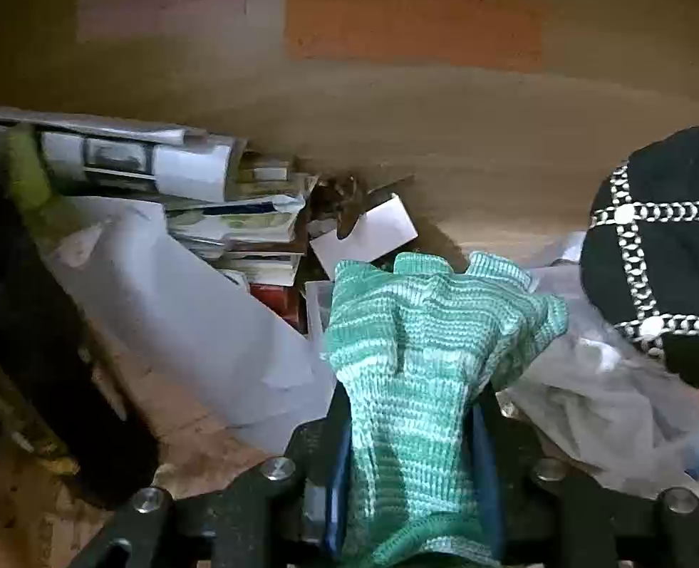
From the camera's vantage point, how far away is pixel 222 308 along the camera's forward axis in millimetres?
260

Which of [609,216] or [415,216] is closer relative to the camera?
[609,216]

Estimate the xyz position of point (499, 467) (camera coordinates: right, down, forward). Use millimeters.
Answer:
(29, 37, 78)

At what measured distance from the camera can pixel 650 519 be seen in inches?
2.25

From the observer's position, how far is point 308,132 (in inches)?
13.24

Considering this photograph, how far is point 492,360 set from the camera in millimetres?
104

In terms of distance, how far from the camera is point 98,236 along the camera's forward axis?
0.664ft

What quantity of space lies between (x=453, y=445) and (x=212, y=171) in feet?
0.607

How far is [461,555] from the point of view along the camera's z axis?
0.080 metres

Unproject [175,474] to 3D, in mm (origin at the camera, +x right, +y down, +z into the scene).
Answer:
(-113, 118, 241)

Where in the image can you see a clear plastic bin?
(595,408)

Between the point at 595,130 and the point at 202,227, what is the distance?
1.112 feet

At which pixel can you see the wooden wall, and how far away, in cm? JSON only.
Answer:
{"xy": [488, 122], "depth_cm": 33.5}

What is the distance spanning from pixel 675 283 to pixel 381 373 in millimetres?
113

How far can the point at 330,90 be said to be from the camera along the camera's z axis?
0.317 metres

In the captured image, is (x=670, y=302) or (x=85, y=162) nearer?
(x=670, y=302)

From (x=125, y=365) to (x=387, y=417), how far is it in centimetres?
18.2

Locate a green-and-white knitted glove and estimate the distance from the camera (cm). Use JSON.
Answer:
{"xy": [427, 379], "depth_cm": 9.7}

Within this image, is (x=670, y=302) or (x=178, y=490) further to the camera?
(x=178, y=490)

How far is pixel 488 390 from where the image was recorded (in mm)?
102
